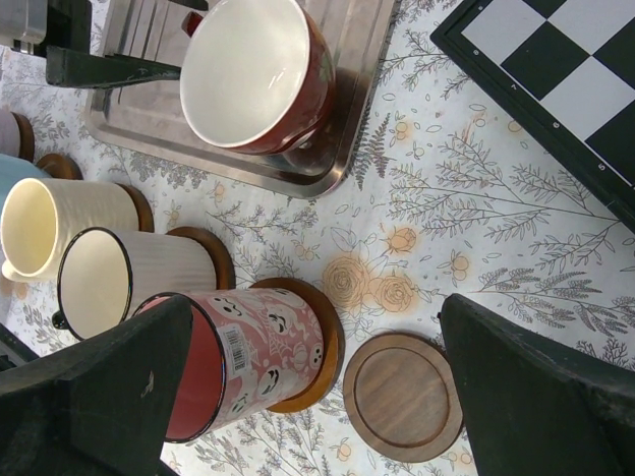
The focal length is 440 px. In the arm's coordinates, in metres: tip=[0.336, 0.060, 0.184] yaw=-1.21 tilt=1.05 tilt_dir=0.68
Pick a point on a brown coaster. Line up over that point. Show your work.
Brown coaster: at (402, 406)
Spot straight below the gripper: (445, 294)
Offset right in the image: about -0.032 m
Offset up in the image: about -0.078 m
Image right, in the arm's axes = (cos(yaw), sin(yaw)) = (cos(-1.21), sin(-1.21)) = (0.353, -0.936)
Image up, in the arm's axes = (-sin(yaw), cos(yaw)) = (0.936, 0.353)
Move = offset right * image right + offset up * image up = -0.032 * (0.353, -0.936) + (-0.078) * (0.936, 0.353) = (-0.084, 0.002) m
Goal = tip + move = (0.336, 0.060) + (-0.084, 0.002) = (0.252, 0.062) m
Distance to move = sqrt((-0.084)^2 + 0.002^2) = 0.084 m
Already lined up (within 0.02 m)? 0.084 >= 0.02, so no
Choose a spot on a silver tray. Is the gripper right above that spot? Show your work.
Silver tray: at (135, 119)
Spot straight below the gripper: (445, 294)
Offset right in the image: about -0.322 m
Offset up in the image: about 0.188 m
Image right, in the arm's axes = (cos(yaw), sin(yaw)) = (cos(-1.21), sin(-1.21)) = (0.353, -0.936)
Image up, in the arm's axes = (-sin(yaw), cos(yaw)) = (0.936, 0.353)
Move = offset right * image right + offset up * image up = -0.322 * (0.353, -0.936) + 0.188 * (0.936, 0.353) = (0.062, 0.368) m
Goal = tip + move = (0.336, 0.060) + (0.062, 0.368) = (0.398, 0.428) m
Distance to move = sqrt(0.062^2 + 0.368^2) = 0.373 m
Lined up (within 0.02 m)? 0.373 >= 0.02, so no
